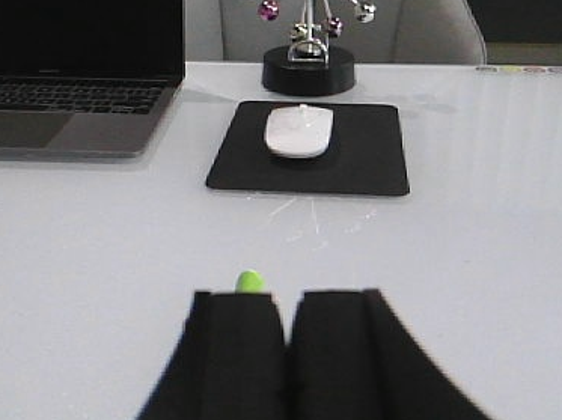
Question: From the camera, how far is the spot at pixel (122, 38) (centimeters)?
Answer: 80.0 cm

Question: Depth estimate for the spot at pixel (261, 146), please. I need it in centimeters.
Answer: 66.4 cm

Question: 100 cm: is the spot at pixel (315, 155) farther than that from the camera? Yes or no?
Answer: No

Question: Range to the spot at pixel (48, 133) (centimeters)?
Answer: 66.7 cm

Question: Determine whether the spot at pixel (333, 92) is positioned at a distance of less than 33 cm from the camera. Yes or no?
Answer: No

